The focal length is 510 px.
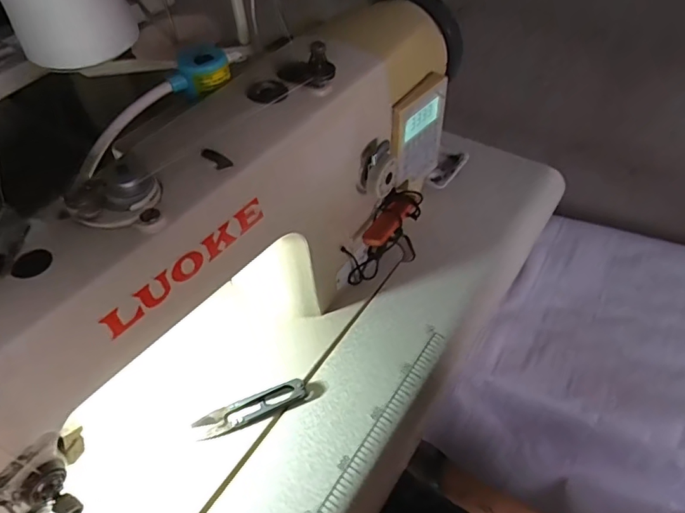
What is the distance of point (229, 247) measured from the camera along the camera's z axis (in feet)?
1.12

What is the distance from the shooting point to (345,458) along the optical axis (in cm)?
42.0

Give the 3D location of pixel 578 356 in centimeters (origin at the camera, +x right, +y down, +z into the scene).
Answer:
(31.7, 13.5, 68.1)

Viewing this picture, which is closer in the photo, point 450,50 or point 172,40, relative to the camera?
point 450,50

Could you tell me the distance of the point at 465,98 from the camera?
1037 mm

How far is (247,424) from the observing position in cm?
43.9

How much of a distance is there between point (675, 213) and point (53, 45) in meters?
1.09

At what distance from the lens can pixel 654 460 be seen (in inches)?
24.93

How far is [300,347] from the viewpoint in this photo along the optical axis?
48.8 centimetres

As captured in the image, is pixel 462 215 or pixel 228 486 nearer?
pixel 228 486

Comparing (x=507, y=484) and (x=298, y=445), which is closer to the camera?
(x=298, y=445)

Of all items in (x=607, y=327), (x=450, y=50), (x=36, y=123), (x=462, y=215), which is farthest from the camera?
(x=36, y=123)

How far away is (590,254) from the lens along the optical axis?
31.33 inches

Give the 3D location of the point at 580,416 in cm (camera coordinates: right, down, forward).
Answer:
(30.5, 20.6, 65.0)

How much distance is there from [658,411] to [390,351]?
400 millimetres

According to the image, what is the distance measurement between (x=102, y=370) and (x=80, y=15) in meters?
0.59

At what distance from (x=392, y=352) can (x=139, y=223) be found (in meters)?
0.27

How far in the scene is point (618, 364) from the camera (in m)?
0.66

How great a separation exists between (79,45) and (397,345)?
601 millimetres

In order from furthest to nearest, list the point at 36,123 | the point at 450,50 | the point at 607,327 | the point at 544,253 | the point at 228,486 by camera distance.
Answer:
1. the point at 36,123
2. the point at 544,253
3. the point at 607,327
4. the point at 450,50
5. the point at 228,486

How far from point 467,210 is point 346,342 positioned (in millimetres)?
232

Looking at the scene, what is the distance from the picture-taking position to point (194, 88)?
0.41m

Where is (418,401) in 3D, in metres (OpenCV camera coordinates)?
(0.069, 0.131, 0.459)
